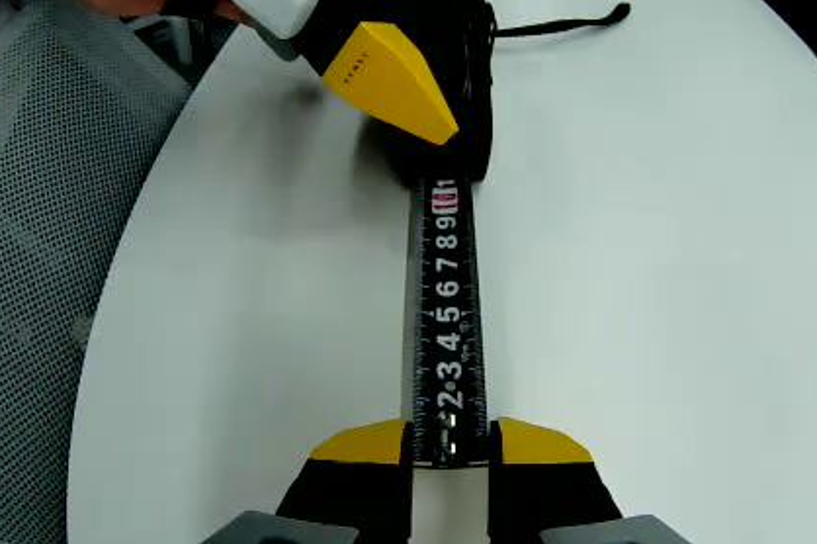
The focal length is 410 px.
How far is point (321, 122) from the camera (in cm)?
23.0
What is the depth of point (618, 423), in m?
0.132
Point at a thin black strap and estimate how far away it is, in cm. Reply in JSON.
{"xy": [618, 14], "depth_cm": 27.2}
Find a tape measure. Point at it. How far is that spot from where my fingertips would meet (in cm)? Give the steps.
Where the fingertips would meet: pixel (465, 403), depth ~ 12.5 cm
Tape measure: pixel (450, 380), depth ~ 11.7 cm
Ahead = object depth - fingertip depth = 11.7 - 12.5 = -0.8 cm
Right of the fingertips ~ -0.5 cm
Down from the fingertips ~ -1.2 cm
Distance = sqrt(ahead**2 + right**2 + down**2) = sqrt((-0.8)**2 + (-0.5)**2 + (-1.2)**2) = 1.5 cm
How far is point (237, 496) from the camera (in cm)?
12.0
